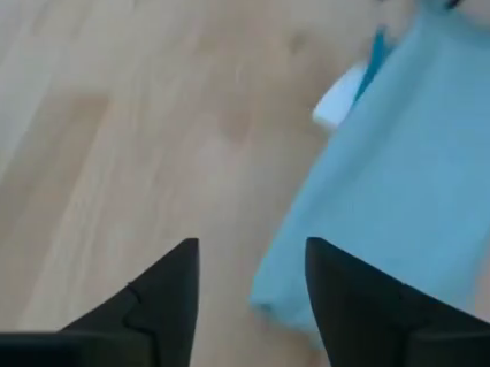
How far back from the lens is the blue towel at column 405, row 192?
The camera sees the blue towel at column 405, row 192 at a depth of 19.7 cm.
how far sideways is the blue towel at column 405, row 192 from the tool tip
The horizontal offset in the image from the tool tip to the blue towel at column 405, row 192 is 8.8 cm to the right.
